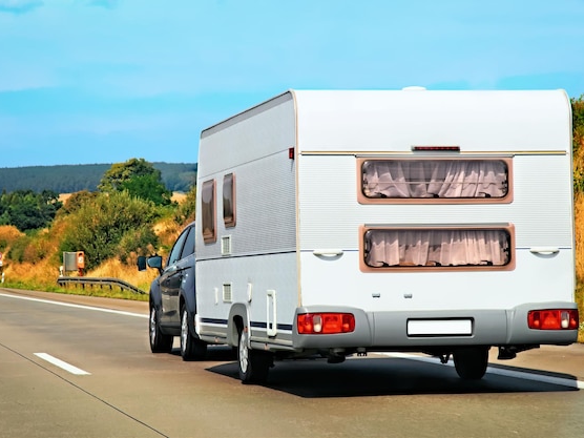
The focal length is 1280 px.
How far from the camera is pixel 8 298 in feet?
152

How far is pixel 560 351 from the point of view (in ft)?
53.9

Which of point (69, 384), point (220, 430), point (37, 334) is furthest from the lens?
point (37, 334)

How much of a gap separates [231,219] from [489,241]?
117 inches

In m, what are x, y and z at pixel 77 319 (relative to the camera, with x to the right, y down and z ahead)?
(-4.87, 2.29, 29.02)

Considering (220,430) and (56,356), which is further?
(56,356)

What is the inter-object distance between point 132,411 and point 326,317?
75.0 inches

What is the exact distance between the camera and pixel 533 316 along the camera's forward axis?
39.0ft

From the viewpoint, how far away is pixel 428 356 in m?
16.8

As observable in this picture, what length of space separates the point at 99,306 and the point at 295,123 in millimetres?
26044

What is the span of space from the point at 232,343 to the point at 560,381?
346 cm

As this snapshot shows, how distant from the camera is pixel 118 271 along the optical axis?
6170 centimetres

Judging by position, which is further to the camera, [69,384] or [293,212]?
[69,384]

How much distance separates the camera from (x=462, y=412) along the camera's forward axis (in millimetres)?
10847

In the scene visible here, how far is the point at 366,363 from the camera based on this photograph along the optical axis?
16.4 meters

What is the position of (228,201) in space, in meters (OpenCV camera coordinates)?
(-0.68, -0.19, 13.75)

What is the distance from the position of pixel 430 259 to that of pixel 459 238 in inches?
13.7

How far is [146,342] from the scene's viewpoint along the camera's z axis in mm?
20979

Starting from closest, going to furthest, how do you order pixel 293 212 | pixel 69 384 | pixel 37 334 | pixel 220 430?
pixel 220 430
pixel 293 212
pixel 69 384
pixel 37 334

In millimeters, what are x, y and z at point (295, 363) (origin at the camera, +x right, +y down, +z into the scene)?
(48, 1885, 16641)

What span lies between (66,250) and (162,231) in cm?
699

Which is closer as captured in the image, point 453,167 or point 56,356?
point 453,167

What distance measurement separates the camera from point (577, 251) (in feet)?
76.3
